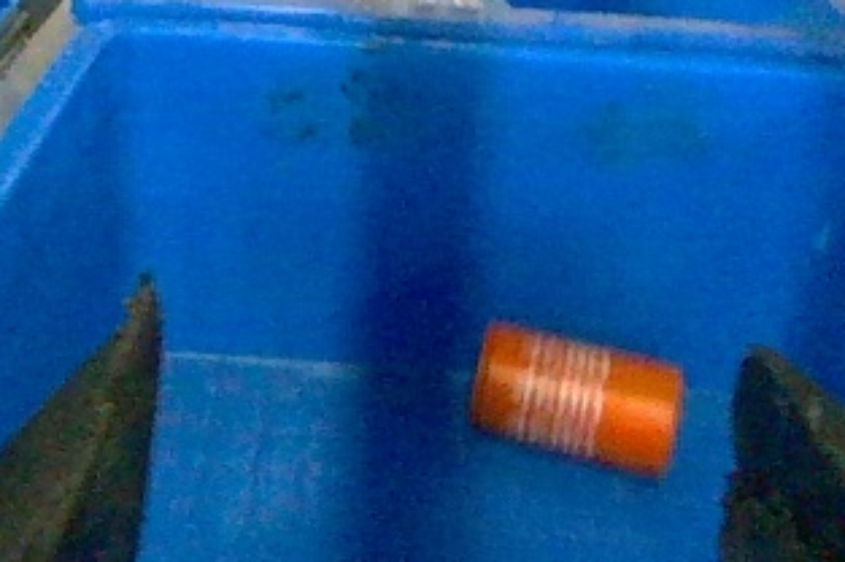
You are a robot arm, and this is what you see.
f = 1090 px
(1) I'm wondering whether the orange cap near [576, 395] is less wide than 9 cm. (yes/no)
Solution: yes
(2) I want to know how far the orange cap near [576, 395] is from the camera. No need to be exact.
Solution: 0.41 m
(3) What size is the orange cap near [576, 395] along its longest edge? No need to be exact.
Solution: 0.08 m
